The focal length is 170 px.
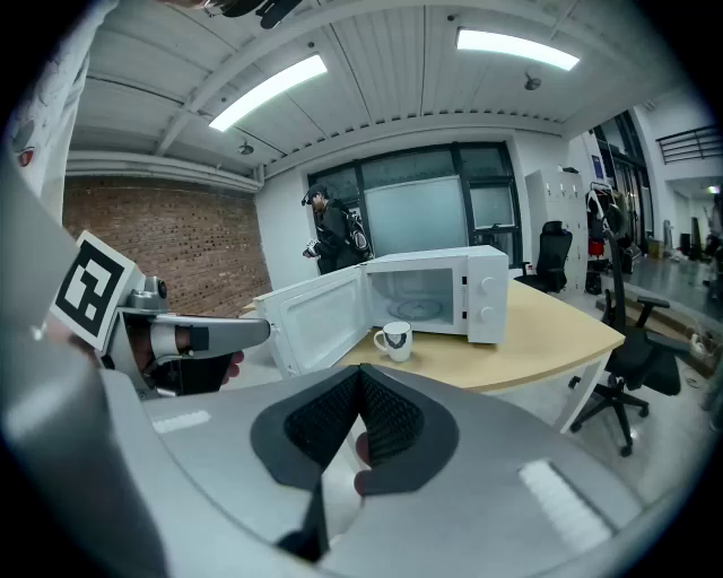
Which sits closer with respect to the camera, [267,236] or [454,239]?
[454,239]

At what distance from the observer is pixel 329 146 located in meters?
2.211

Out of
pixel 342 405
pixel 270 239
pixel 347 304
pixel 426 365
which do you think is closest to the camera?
pixel 342 405

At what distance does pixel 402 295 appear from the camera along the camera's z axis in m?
0.804

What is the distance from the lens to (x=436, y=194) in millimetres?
2367

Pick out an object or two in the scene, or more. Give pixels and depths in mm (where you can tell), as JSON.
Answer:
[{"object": "cup", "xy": [395, 339], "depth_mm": 411}, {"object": "person", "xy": [333, 236]}]

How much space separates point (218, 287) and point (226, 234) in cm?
88.0

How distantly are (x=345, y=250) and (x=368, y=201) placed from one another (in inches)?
63.11

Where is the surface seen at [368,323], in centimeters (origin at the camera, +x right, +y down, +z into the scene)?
(2.1, 13.7, 60.5)

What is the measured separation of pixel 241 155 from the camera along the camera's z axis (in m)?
1.959

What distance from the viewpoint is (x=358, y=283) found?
0.562m

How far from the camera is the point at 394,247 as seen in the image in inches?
108.09

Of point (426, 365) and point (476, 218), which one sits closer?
point (426, 365)

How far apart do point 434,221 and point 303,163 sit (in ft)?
7.816

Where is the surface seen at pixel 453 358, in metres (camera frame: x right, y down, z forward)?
(0.236, 0.191, 0.396)

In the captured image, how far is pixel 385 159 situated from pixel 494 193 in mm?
1816

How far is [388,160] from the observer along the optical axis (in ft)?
8.006

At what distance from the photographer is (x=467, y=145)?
200.1cm
